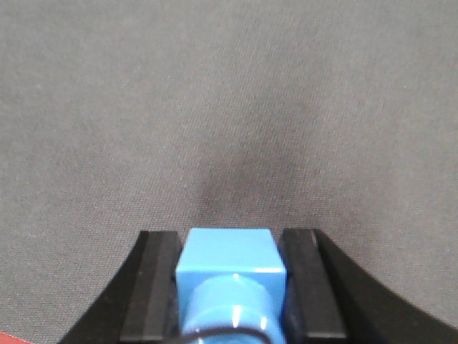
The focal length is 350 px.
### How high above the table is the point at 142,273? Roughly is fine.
179 mm

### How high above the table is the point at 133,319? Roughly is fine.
193 mm

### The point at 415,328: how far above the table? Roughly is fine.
199 mm

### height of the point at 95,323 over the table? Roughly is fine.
193 mm

